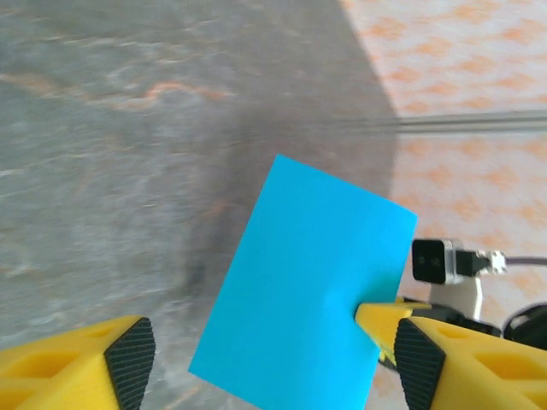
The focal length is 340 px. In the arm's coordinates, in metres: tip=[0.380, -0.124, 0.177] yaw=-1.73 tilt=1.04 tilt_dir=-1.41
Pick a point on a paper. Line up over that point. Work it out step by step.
Paper: pixel (299, 282)
Going straight down, the gripper lands at: (20, 244)
Error right in the picture ~ 0.149 m
Error up in the picture ~ -0.055 m
Picture right, in the arm's axes = (cos(yaw), sin(yaw)) = (cos(-1.73), sin(-1.73)) = (-0.159, -0.987)
Picture up, in the arm's axes = (-sin(yaw), cos(yaw)) = (0.987, -0.159)
Move = error right * picture right + error up * picture up = 0.149 * (-0.159, -0.987) + (-0.055) * (0.987, -0.159) = (-0.078, -0.138) m
Goal = tip + move = (0.380, -0.124) + (-0.078, -0.138) = (0.302, -0.262) m
Distance to move = sqrt((-0.078)**2 + (-0.138)**2) = 0.159 m
Lined up already (within 0.02 m)? 0.159 >= 0.02, so no
